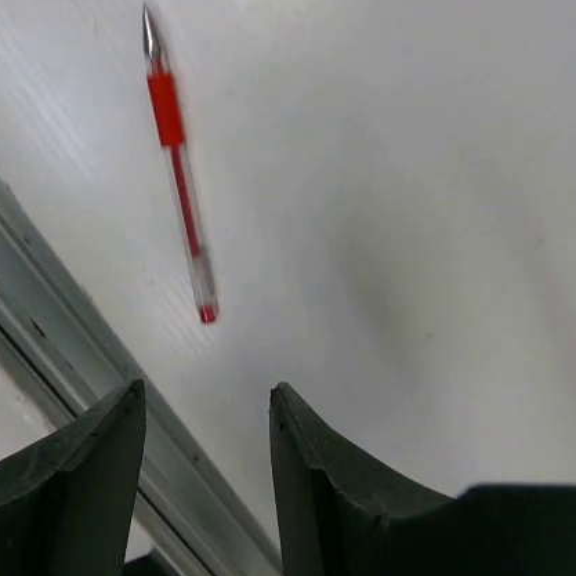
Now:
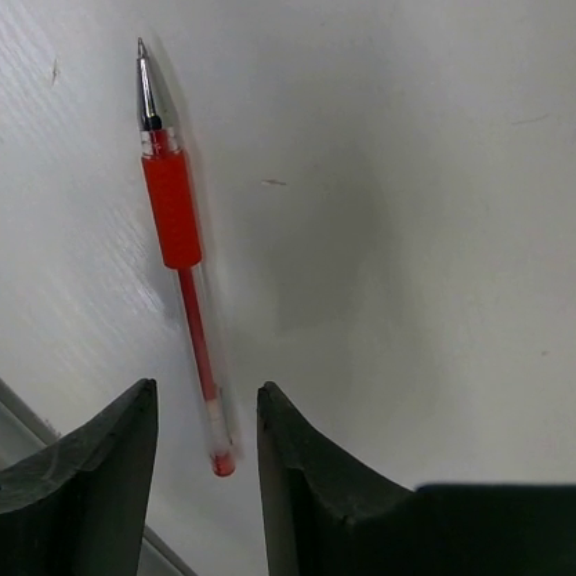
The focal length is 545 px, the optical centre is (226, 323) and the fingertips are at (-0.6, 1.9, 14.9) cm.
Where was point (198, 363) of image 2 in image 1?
[185, 219]
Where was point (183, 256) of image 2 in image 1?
[172, 135]
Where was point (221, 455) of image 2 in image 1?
[205, 305]
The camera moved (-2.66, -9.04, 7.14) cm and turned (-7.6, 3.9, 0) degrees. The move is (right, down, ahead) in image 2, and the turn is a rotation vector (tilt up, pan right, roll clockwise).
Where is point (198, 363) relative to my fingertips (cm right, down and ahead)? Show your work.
In image 1: (185, 219)
Lens distortion: small
With the camera's turn undone = (185, 219) rotated by (7.6, -3.9, 0) degrees = (145, 141)
Shift in y = 141 - 363 = -222 px
Pixels from centre = 141 - 323 = -182 px
Depth = (focal length · move down - pixels from centre · move ahead) / shift = (545 · (-9.04) - (-182) · 7.14) / (-222) = (-4926.8 - (-1299.48)) / (-222) = -3627.32 / (-222) = 16.3 cm
Right of the camera = (x - centre x) · depth / focal length = (198 - 226) · 16.3 / 545 = -0.8 cm
Down from the camera = (y - centre y) · depth / focal length = (363 - 323) · 16.3 / 545 = 1.2 cm
From the fingertips = (right, down, depth) - fingertips = (-0.8, 1.2, 16.3) - (-0.6, 1.9, 14.9) = (-0.2, -0.7, 1.4) cm
Between the fingers? maybe
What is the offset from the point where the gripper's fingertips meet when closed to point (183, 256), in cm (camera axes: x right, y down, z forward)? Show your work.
In image 1: (172, 135)
Lens distortion: small
With the camera's turn undone = (172, 135) rotated by (7.6, -3.9, 0) degrees = (130, 47)
Shift in y = 47 - 256 = -209 px
Pixels from centre = 47 - 323 = -276 px
Depth = (focal length · move down - pixels from centre · move ahead) / shift = (545 · (-9.04) - (-276) · 7.14) / (-209) = (-4926.8 - (-1970.64)) / (-209) = -2956.16 / (-209) = 14.1 cm
Right of the camera = (x - centre x) · depth / focal length = (183 - 226) · 14.1 / 545 = -1.1 cm
Down from the camera = (y - centre y) · depth / focal length = (256 - 323) · 14.1 / 545 = -1.7 cm
From the fingertips = (right, down, depth) - fingertips = (-1.1, -1.7, 14.1) - (-0.6, 1.9, 14.9) = (-0.5, -3.6, -0.8) cm
Between the fingers? no
